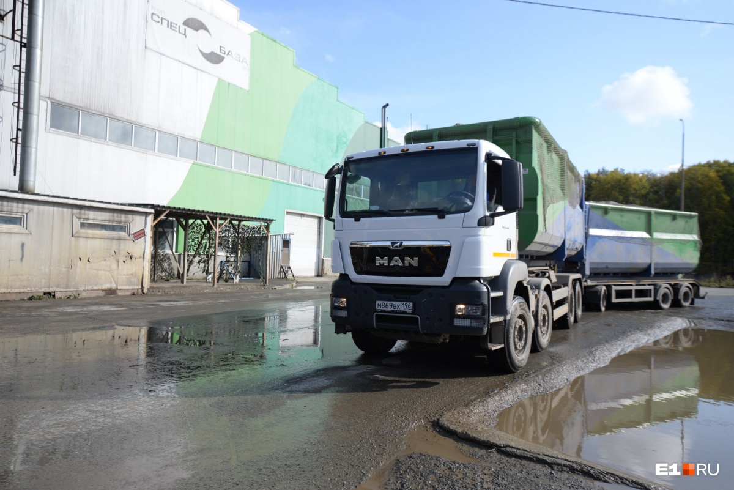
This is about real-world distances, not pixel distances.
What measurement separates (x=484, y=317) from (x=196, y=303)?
1117 centimetres

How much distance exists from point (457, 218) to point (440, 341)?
154 centimetres

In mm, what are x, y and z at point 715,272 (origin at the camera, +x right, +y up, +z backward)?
(30516, -2411, -43500)

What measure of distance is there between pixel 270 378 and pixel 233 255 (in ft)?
65.9

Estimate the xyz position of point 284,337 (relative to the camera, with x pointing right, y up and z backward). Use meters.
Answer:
(-1.53, -1.71, -9.19)

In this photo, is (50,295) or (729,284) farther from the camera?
(729,284)

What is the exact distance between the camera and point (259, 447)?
3.91 meters

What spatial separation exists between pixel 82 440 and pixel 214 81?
940 inches

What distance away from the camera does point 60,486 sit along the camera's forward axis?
3174 mm

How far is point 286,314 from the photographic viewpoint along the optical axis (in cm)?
1256

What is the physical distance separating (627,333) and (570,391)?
19.0ft

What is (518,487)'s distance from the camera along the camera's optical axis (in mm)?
3350

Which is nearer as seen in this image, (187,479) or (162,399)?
(187,479)

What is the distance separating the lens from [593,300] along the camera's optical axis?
48.0 ft

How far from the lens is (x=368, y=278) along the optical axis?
21.3 feet

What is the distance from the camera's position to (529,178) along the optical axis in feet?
26.1

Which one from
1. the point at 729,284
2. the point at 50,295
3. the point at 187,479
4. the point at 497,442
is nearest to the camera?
the point at 187,479

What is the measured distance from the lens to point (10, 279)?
1395cm

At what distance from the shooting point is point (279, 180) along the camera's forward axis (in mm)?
28969

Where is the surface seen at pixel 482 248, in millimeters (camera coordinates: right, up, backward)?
(1375, -36, -5891)

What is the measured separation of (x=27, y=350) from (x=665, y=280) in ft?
59.6

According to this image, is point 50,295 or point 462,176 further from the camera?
point 50,295

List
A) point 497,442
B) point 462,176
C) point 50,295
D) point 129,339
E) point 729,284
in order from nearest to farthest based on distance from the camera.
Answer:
point 497,442 → point 462,176 → point 129,339 → point 50,295 → point 729,284
